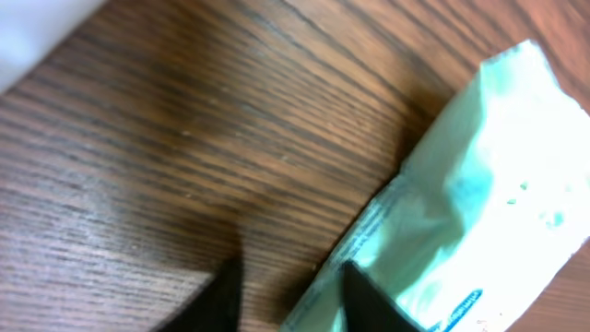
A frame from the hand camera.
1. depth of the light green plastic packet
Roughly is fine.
roughly 3 inches
